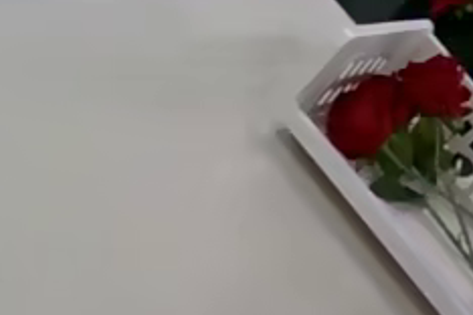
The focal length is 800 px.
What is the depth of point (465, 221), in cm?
95.5
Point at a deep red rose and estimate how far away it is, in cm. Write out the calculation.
Location: (364, 120)
Opposite edges: (345, 90), (389, 135)
Span in pixels = √((389 - 345)² + (135 - 90)²) = 63 px
True span ≈ 6.9 cm
Depth = focal length · true span / span in pixels = 800 · 6.9 / 63 = 87.6 cm
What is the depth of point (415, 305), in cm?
77.3
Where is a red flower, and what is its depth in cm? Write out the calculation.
Location: (441, 83)
Opposite edges: (405, 98), (466, 82)
Span in pixels = √((466 - 405)² + (98 - 82)²) = 63 px
True span ≈ 6.7 cm
Depth = focal length · true span / span in pixels = 800 · 6.7 / 63 = 85.1 cm
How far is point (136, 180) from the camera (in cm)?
62.0
